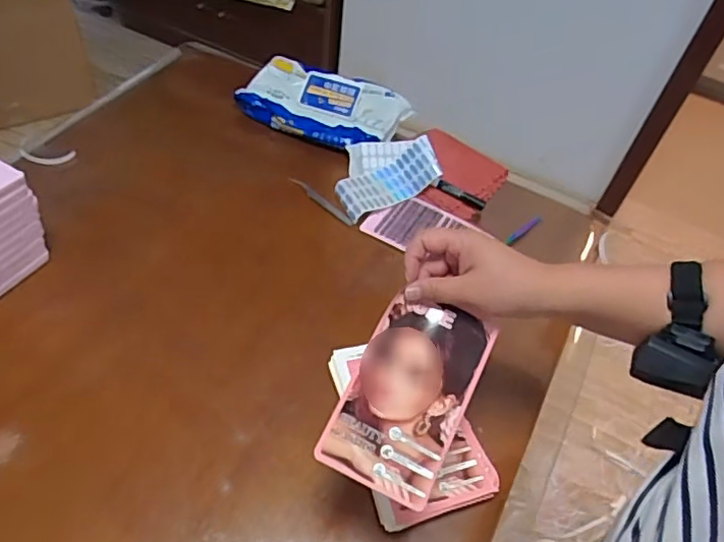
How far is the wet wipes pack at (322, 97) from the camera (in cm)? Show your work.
Edges: (237, 89), (393, 135)
Real size ≈ 26.9 cm
Apparent size = sqrt((393 - 237)^2 + (135 - 89)^2) = 163 px
Focal length ≈ 580 px
Distance = focal length * real size / apparent size = 580 * 26.9 / 163 = 95.7 cm
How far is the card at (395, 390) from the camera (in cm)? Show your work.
Edges: (455, 308), (366, 486)
Real size ≈ 17.2 cm
Apparent size = sqrt((455 - 366)^2 + (486 - 308)^2) = 199 px
Distance = focal length * real size / apparent size = 580 * 17.2 / 199 = 50.1 cm
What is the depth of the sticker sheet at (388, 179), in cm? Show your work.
Edges: (334, 191), (433, 148)
Real size ≈ 16.3 cm
Apparent size = sqrt((433 - 334)^2 + (191 - 148)^2) = 108 px
Distance = focal length * real size / apparent size = 580 * 16.3 / 108 = 87.5 cm
